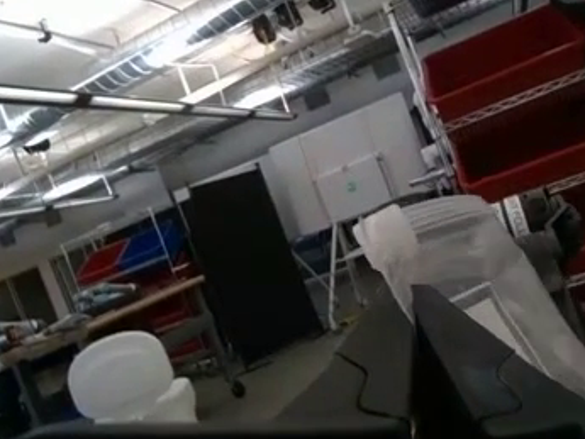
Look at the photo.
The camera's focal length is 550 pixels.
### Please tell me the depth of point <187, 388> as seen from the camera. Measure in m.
2.655 m

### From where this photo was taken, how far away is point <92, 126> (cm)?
530.6 cm

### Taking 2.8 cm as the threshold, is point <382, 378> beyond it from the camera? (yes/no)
yes

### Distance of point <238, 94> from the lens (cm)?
525.1 cm

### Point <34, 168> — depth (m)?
5.524 m

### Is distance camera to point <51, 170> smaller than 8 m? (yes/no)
yes

